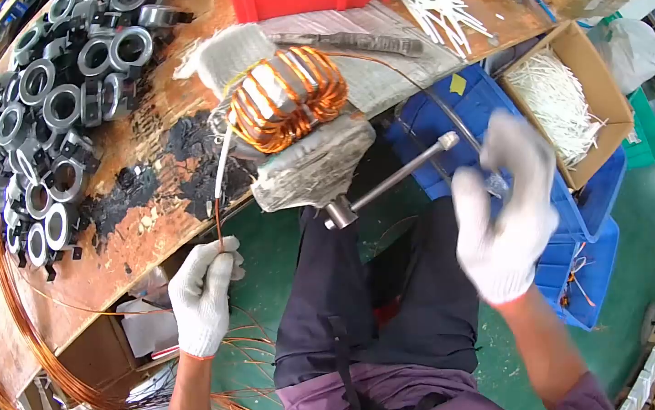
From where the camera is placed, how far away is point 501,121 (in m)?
0.164

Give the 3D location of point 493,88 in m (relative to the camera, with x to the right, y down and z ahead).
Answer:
(0.340, -0.248, 0.472)

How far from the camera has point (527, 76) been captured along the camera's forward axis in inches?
21.02

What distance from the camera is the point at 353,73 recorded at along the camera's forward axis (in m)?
0.358

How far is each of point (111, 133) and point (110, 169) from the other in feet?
0.204

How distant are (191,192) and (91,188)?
0.190 metres

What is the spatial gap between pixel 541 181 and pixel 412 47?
0.284 m

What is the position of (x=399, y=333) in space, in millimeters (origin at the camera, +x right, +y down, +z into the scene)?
(132, 233, 463)

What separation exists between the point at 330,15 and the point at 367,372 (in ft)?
1.944

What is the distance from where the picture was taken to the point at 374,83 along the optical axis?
13.99 inches

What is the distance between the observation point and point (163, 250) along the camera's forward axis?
31.6 cm

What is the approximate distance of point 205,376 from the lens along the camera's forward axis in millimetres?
279

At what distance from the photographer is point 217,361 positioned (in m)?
0.986

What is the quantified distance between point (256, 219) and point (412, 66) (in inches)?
39.03

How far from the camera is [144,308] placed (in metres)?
0.742

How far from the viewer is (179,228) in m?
0.320

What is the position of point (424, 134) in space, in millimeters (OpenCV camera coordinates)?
(310, -232, 854)
